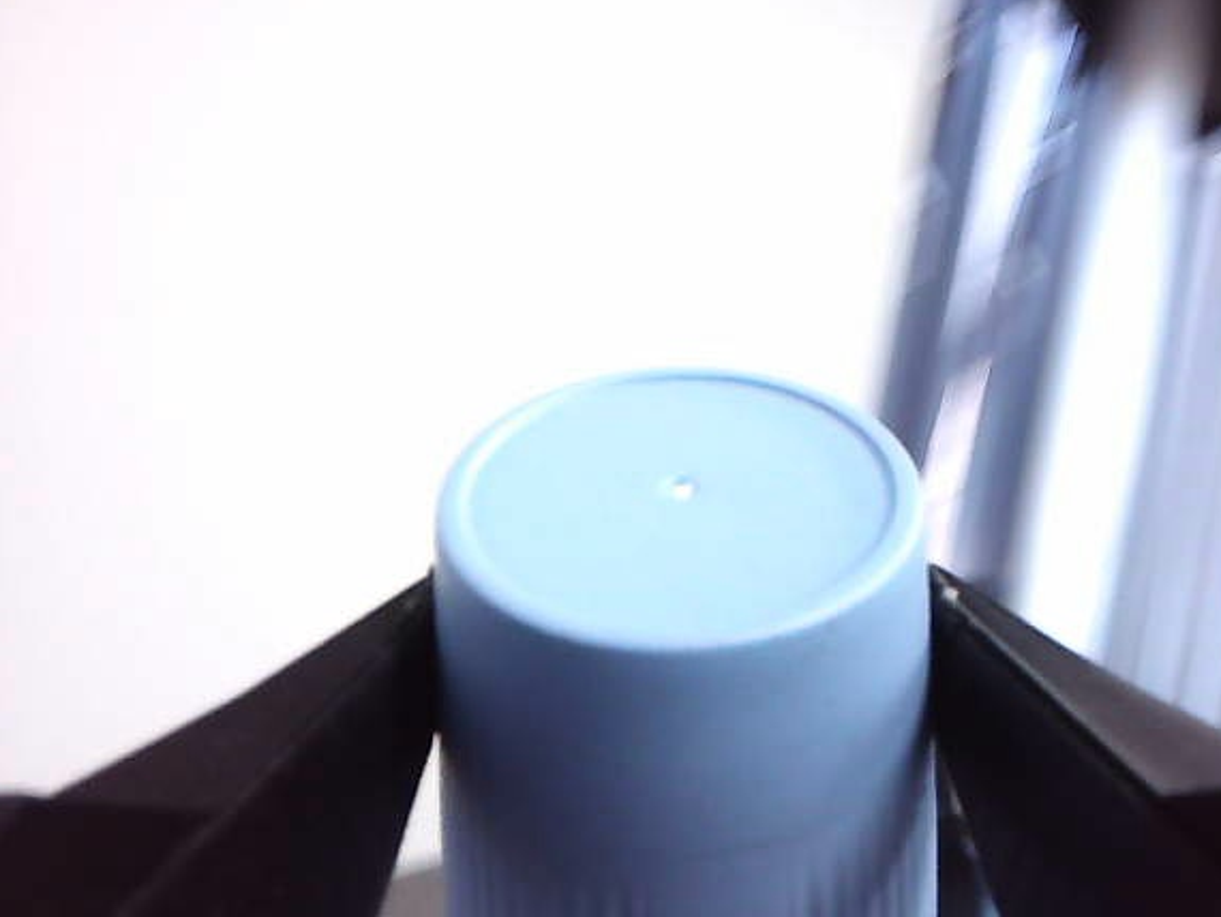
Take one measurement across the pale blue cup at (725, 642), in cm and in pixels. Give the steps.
Real size ~ 5.5 cm
Opposite edges: (438, 642), (928, 642)
Size in pixels = 928 - 438 = 490 px
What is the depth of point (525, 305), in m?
0.806
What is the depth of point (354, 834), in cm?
10.0
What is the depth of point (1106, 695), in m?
0.094
